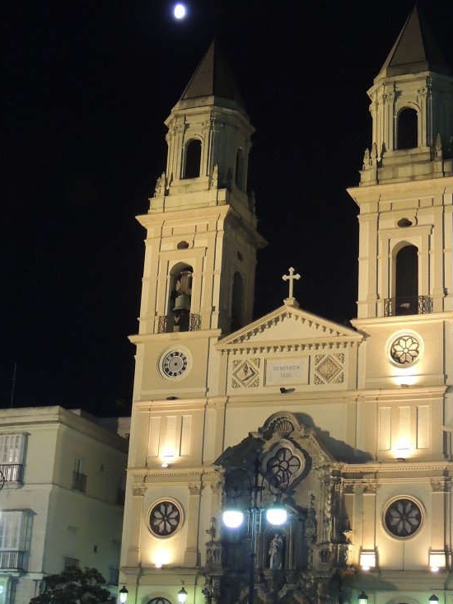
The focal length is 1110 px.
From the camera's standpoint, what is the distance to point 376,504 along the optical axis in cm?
4397

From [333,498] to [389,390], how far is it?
5.00m

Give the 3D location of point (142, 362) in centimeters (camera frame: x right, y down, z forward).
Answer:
(-377, 271, 5033)

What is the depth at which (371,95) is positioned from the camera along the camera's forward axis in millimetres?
50897

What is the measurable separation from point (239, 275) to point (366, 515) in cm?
1397

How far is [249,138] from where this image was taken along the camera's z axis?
182ft

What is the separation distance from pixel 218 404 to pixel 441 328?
1011cm

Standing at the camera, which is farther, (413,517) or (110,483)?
(110,483)

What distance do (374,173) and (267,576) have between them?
17.7m

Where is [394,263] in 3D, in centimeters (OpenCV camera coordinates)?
(716, -165, 4735)

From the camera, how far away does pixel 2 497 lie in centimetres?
4944

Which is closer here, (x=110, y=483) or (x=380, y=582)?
(x=380, y=582)

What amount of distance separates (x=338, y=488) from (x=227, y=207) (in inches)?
553

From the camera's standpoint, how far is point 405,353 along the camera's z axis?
1795 inches

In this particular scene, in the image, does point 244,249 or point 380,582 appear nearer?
point 380,582

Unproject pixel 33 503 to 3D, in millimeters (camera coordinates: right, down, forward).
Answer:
(-8359, 8696, 48541)

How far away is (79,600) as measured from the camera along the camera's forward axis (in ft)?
140

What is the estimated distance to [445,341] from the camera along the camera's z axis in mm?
45028

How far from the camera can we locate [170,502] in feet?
157

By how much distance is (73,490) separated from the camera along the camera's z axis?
50.1 metres

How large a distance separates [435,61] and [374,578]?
2292 cm
